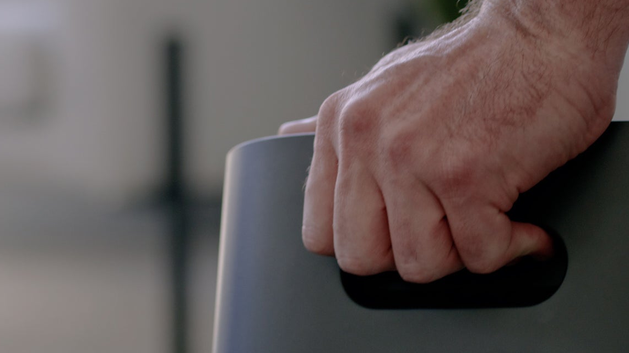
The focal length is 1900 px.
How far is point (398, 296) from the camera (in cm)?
80.9
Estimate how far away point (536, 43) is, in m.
0.778
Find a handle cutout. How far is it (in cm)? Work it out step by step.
Pixel: (465, 286)
Opposite edges: (350, 297), (564, 276)
Apparent span = √((564 − 350)² + (297 − 276)²) = 215 px
Real span ≈ 9.1 cm
Depth = focal length × real span / apparent span = 1900 × 9.1 / 215 = 80.4 cm
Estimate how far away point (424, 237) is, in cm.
76.3
